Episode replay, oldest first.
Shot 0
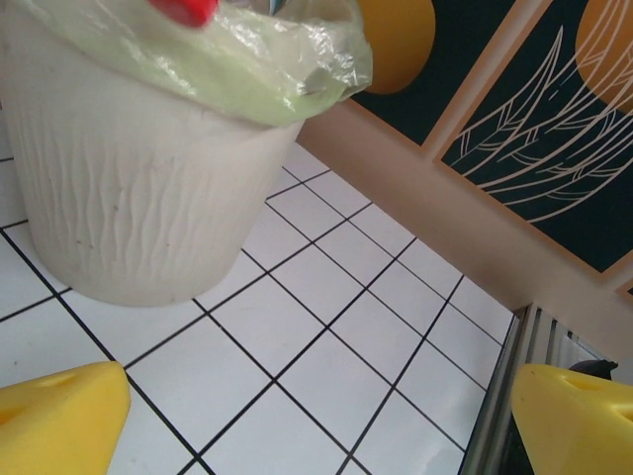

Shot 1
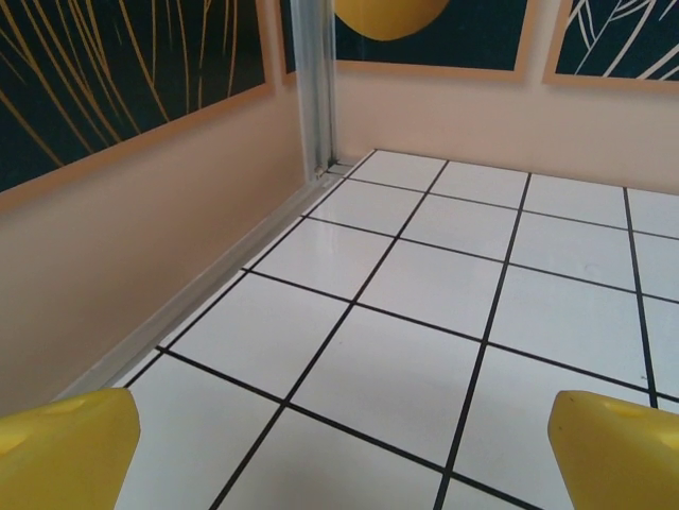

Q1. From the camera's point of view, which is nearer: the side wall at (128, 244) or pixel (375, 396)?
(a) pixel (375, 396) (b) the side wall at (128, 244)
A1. a

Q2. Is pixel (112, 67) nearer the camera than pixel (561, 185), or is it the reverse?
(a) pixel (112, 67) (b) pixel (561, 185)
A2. a

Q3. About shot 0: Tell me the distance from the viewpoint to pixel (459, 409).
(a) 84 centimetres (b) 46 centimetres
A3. b

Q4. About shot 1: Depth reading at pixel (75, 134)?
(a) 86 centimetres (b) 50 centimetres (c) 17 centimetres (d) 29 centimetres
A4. d

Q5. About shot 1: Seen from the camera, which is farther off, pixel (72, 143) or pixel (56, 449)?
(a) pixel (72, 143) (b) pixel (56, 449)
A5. a

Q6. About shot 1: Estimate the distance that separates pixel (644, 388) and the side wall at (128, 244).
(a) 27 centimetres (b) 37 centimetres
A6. b

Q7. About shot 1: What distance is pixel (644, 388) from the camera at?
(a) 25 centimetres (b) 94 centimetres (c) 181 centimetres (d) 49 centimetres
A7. a

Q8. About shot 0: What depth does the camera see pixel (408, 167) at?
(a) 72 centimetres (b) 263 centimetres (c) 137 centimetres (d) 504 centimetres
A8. a

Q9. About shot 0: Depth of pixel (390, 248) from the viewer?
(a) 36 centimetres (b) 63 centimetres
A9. b

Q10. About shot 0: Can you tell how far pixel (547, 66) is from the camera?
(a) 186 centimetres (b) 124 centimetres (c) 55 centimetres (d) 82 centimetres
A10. c

